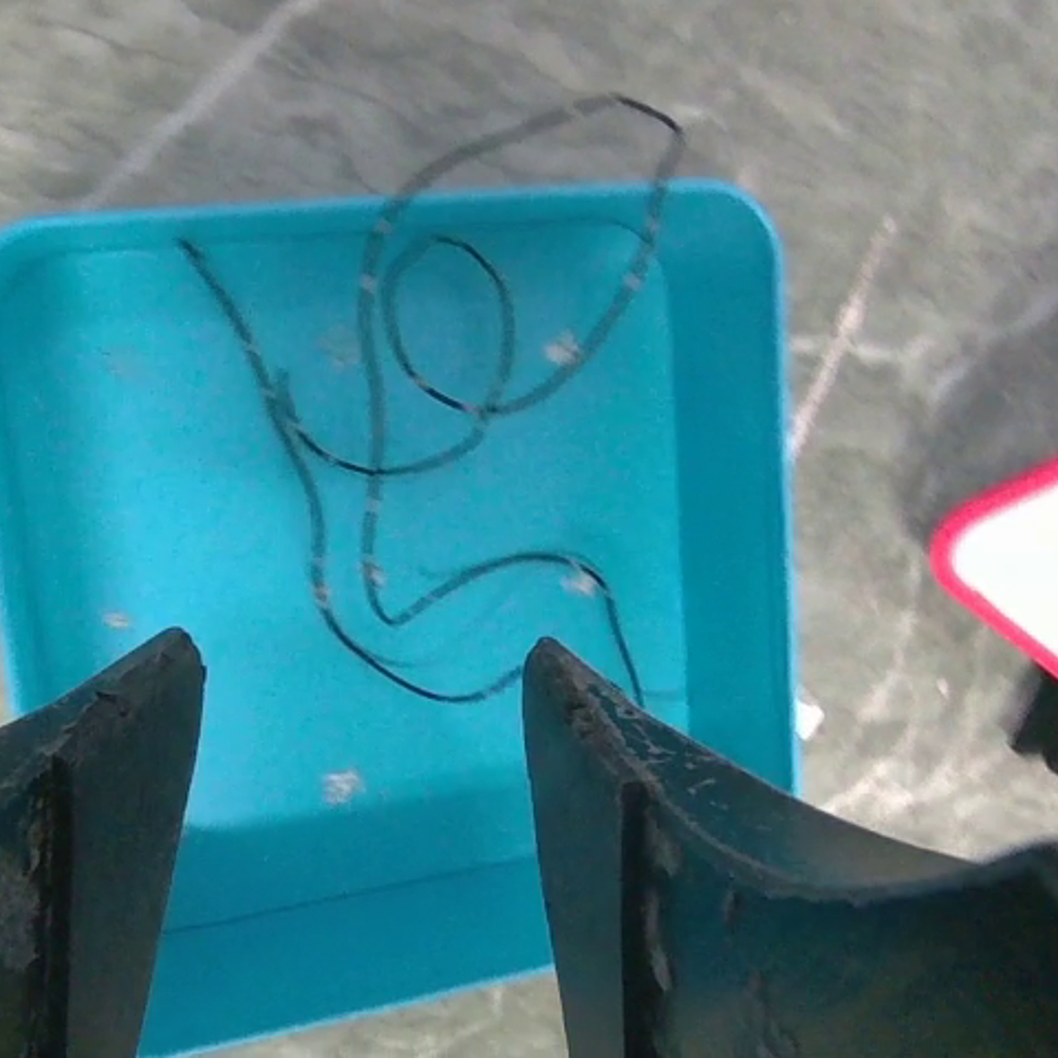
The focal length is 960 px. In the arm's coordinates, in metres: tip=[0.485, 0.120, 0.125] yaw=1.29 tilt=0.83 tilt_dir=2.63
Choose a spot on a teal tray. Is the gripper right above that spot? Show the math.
Teal tray: pixel (351, 904)
Spot straight below the gripper: (279, 563)
Error right in the image ≈ 0.020 m
Error up in the image ≈ -0.098 m
Image right, in the arm's axes = (cos(yaw), sin(yaw)) = (cos(1.29), sin(1.29)) = (0.277, 0.961)
Image up, in the arm's axes = (-sin(yaw), cos(yaw)) = (-0.961, 0.277)
Move = error right * image right + error up * image up = 0.020 * (0.277, 0.961) + (-0.098) * (-0.961, 0.277) = (0.100, -0.008) m
Target = tip + move = (0.485, 0.120) + (0.100, -0.008) = (0.585, 0.112) m
Distance to move = sqrt(0.100^2 + (-0.008)^2) = 0.100 m
Lined up (within 0.02 m)? 0.100 >= 0.02, so no
